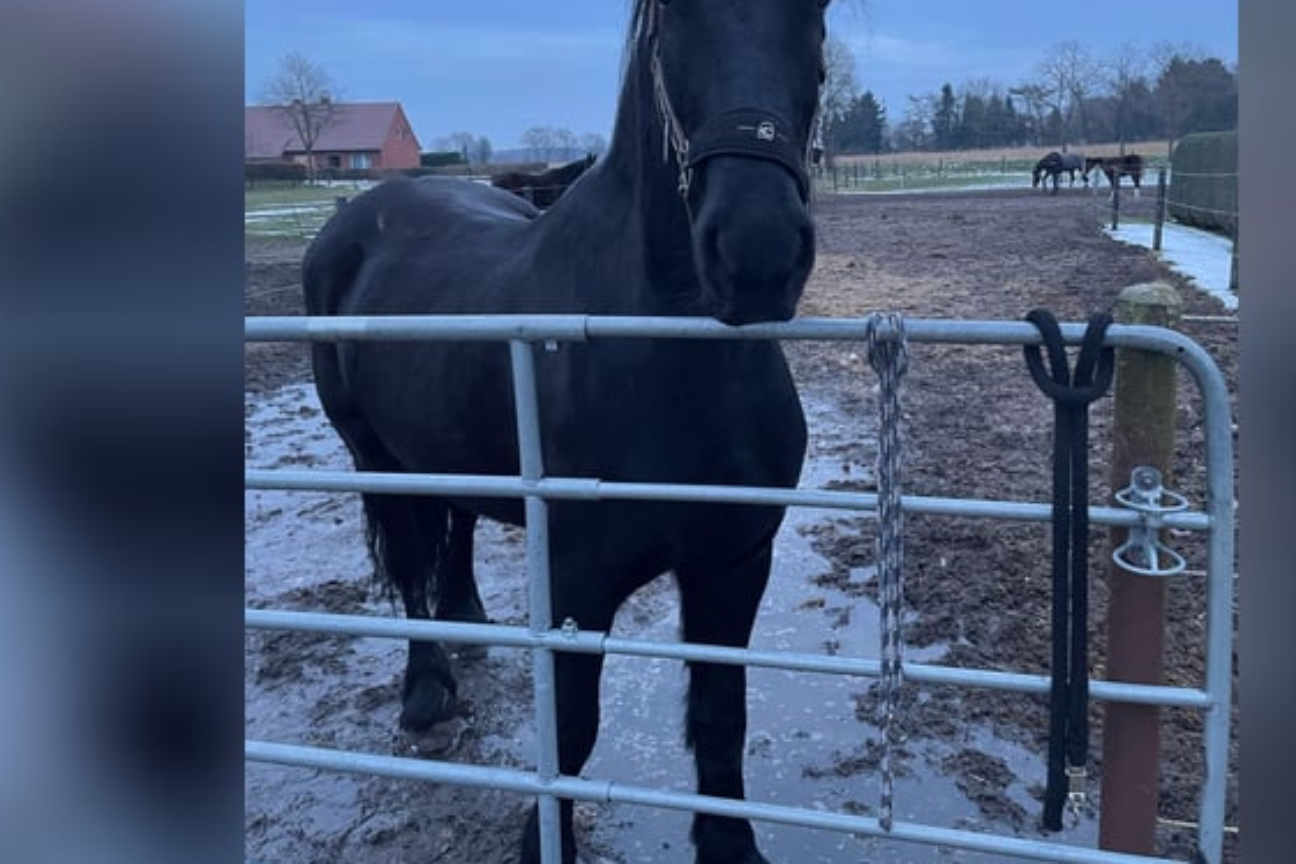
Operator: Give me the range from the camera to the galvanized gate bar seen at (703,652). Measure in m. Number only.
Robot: 1.870
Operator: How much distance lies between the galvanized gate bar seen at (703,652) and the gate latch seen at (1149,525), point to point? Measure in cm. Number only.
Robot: 73.7
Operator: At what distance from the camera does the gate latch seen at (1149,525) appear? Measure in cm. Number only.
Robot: 163.7
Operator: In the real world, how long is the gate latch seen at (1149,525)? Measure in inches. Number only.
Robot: 6.3
